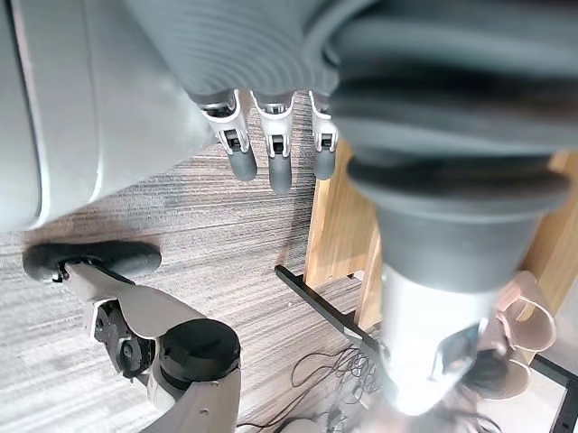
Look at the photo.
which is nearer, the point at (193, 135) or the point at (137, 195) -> the point at (193, 135)
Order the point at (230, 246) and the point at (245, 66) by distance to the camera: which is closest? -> the point at (245, 66)
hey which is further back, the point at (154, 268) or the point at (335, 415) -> the point at (335, 415)
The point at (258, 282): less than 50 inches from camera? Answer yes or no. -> yes
